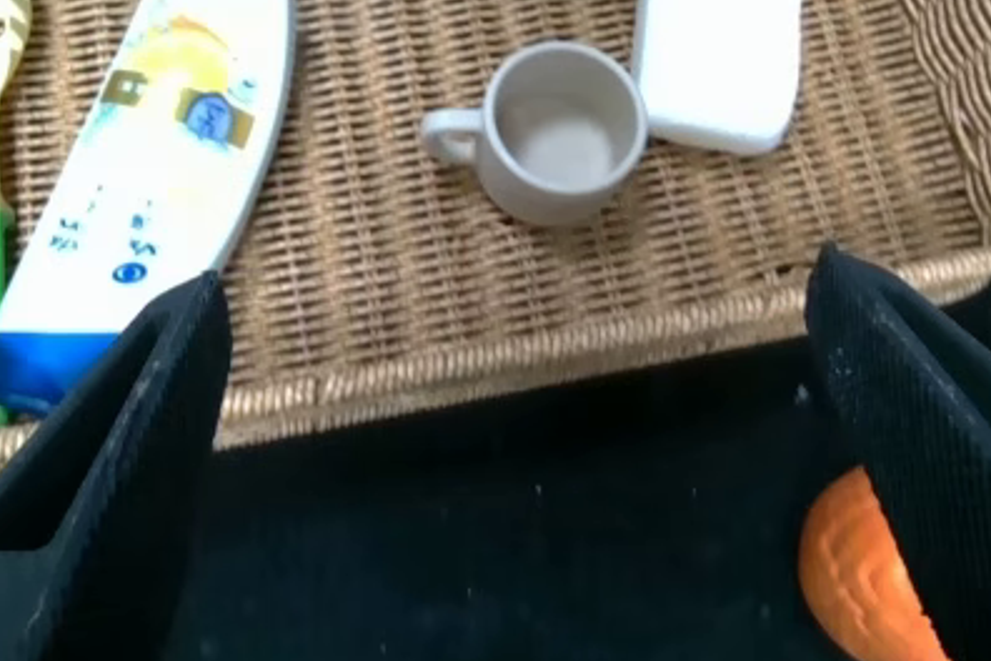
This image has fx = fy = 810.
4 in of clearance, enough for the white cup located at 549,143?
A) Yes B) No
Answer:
A)
